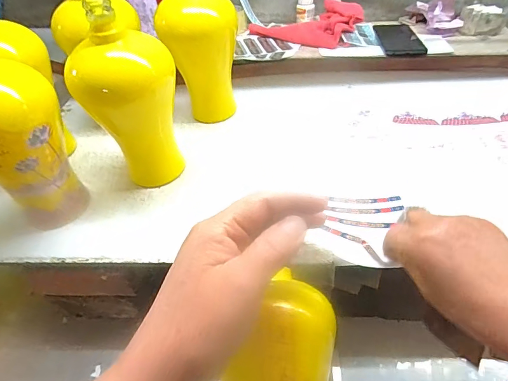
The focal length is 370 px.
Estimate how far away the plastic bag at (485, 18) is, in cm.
73.1
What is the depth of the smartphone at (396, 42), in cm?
71.7
